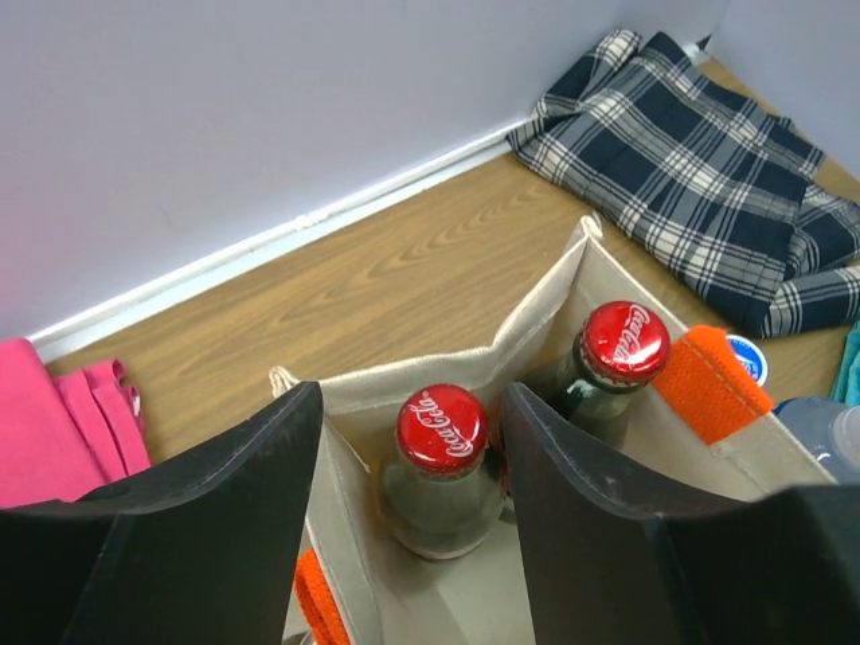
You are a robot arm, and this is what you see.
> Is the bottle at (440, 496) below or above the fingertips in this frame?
Below
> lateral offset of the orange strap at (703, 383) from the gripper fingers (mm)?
108 mm to the right
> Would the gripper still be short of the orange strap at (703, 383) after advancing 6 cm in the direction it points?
No
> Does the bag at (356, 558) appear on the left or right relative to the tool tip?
Left
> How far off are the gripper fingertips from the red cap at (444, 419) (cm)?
Around 1.2 cm
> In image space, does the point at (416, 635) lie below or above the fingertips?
Below
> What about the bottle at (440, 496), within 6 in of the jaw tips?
Yes
